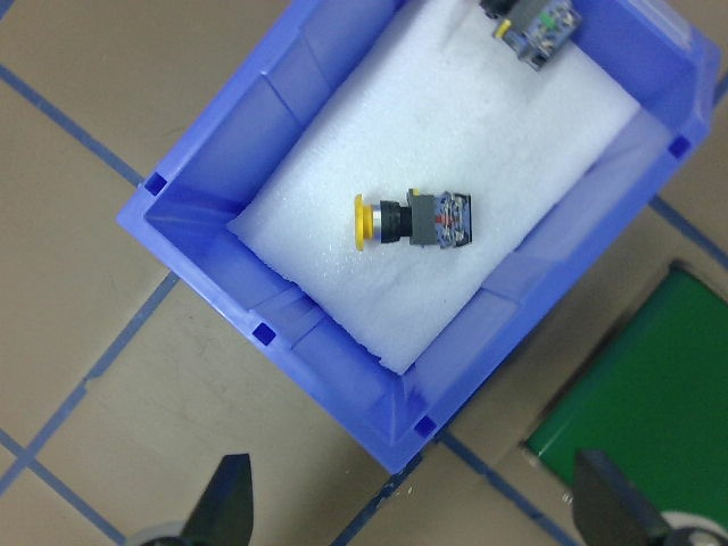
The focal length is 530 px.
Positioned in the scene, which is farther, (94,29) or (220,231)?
(94,29)

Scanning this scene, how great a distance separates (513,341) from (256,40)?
0.300 meters

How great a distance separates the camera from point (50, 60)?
1.361ft

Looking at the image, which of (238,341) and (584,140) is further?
(238,341)

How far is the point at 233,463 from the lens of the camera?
0.454 ft

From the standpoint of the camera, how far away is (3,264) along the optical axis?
1.403 ft

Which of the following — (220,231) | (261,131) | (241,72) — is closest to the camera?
(241,72)

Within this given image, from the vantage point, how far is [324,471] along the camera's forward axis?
0.426 meters

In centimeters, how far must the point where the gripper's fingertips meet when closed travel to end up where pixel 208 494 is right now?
6.2

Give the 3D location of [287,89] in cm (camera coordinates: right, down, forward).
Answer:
(-4.7, -10.9, 31.0)

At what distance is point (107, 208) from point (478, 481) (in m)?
0.368

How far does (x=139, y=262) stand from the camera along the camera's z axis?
1.389 feet

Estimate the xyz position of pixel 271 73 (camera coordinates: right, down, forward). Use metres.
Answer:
(-0.050, -0.106, 0.278)

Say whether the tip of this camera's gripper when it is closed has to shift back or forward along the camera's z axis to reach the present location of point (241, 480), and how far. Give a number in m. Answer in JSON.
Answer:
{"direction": "back", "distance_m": 0.024}

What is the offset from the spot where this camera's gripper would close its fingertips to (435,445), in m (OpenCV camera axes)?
(0.042, 0.078, 0.261)

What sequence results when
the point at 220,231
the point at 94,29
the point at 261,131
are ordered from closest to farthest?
the point at 261,131 → the point at 220,231 → the point at 94,29

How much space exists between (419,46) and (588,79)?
121mm

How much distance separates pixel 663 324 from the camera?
1.102ft

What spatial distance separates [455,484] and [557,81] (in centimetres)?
31.4

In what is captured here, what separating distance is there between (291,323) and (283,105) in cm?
13.5

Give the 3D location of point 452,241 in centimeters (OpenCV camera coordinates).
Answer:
(5.7, -2.2, 35.2)

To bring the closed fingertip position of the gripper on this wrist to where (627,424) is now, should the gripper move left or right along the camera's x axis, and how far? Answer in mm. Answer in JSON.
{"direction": "right", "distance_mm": 156}

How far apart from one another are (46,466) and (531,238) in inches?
16.84

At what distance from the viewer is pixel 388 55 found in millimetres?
375

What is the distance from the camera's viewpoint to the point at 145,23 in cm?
40.9

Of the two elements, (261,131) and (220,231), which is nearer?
(261,131)

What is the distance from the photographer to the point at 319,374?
0.897ft
